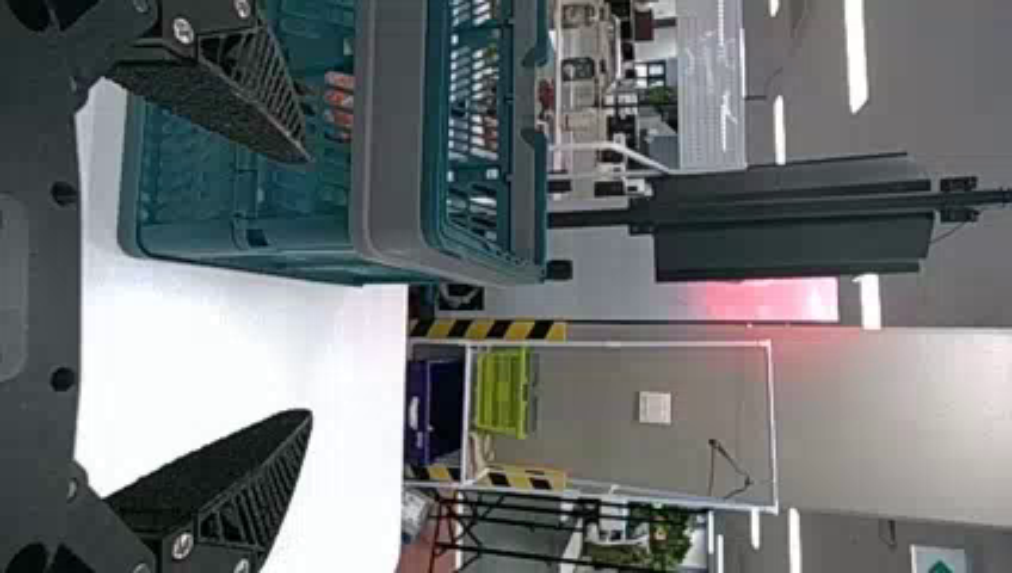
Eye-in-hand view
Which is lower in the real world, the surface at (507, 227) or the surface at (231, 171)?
The surface at (231, 171).
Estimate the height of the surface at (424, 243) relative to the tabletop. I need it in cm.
22.9 centimeters.
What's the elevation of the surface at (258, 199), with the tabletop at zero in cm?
11.1 centimeters.
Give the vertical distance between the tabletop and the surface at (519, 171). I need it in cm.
20.4 centimeters.
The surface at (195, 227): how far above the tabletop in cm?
6.3 centimeters.
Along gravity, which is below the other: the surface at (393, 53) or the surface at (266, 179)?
The surface at (266, 179).
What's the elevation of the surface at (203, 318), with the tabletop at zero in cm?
0.0 centimeters.
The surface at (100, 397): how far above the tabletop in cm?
0.0 centimeters.
